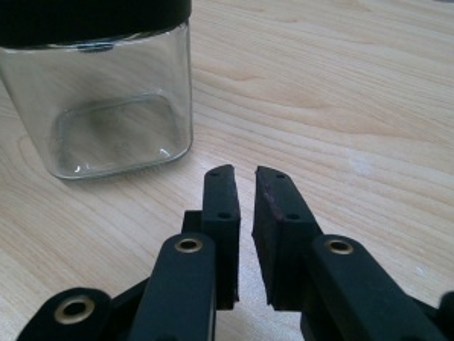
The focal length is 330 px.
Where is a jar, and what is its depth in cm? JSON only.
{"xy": [89, 57], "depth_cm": 11.0}
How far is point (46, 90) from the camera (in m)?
0.118
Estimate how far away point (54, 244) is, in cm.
13.7
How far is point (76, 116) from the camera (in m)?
0.130
